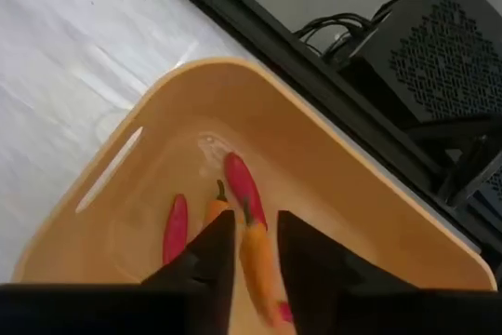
> How far are the gripper fingertips from the yellow-orange basket at pixel (368, 223)?
The yellow-orange basket at pixel (368, 223) lies roughly 11.8cm from the fingertips.
> 10cm forward along the gripper axis — would that still leave it short of the orange pepper at pixel (257, 265)?
no
